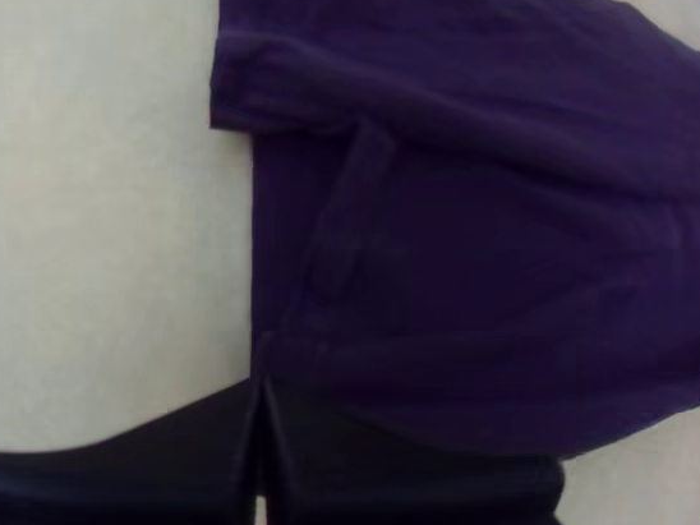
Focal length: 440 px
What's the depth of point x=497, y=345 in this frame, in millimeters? 200 mm
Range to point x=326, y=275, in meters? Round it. 0.18 m
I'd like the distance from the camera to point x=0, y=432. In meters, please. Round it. 0.13 m
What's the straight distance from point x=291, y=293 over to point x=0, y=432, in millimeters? 141 mm
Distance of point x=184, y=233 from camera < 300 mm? yes
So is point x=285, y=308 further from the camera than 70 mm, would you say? yes
